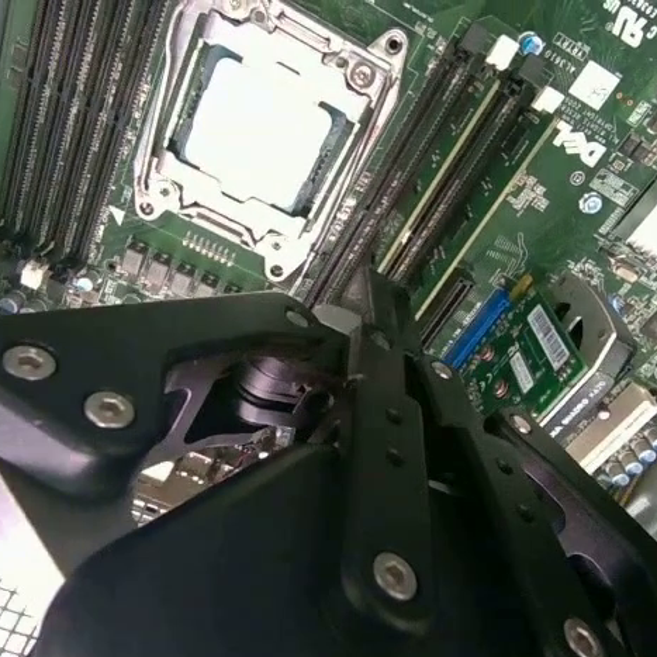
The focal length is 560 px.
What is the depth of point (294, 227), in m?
0.21
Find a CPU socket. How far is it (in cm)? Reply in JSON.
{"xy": [270, 106], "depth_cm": 18.9}
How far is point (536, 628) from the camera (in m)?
0.07
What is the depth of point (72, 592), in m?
0.05
